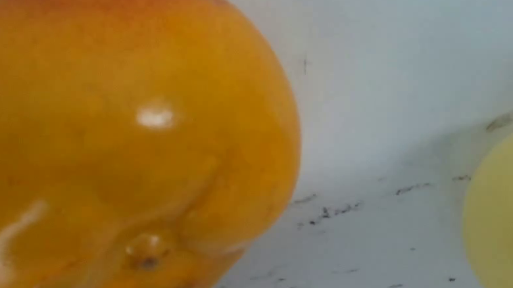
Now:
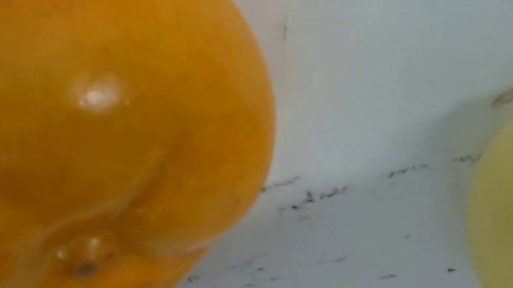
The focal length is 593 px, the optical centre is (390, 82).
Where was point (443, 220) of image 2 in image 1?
[444, 233]
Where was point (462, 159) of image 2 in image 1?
[460, 177]
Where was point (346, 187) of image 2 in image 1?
[358, 203]
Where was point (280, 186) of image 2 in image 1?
[300, 203]
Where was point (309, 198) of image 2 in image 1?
[325, 214]
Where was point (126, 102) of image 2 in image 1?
[190, 120]
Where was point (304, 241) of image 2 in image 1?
[320, 253]
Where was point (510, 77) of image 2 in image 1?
[501, 104]
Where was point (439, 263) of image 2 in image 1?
[441, 272]
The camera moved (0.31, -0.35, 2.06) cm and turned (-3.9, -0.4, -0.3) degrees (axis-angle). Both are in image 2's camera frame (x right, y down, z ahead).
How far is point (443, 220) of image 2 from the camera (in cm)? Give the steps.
In image 1: (444, 233)
Lens distortion: small
Without the rotation = (444, 233) rotated by (3.9, 0.4, 0.3) degrees = (447, 191)
Parallax in y = 191 - 220 = -29 px
Pixels from centre = 191 - 82 = 109 px
Depth = (focal length * move down - pixels from centre * move ahead) / parallax = (593 * (-0.35) - 109 * 2.06) / (-29) = (-207.55 - 224.54) / (-29) = -432.09 / (-29) = 14.9 cm
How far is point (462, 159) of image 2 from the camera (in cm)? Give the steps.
In image 1: (460, 177)
Lens distortion: small
Without the rotation = (460, 177) rotated by (3.9, 0.4, 0.3) degrees = (463, 136)
Parallax in y = 136 - 159 = -23 px
Pixels from centre = 136 - 82 = 54 px
Depth = (focal length * move down - pixels from centre * move ahead) / parallax = (593 * (-0.35) - 54 * 2.06) / (-23) = (-207.55 - 111.24) / (-23) = -318.79 / (-23) = 13.9 cm
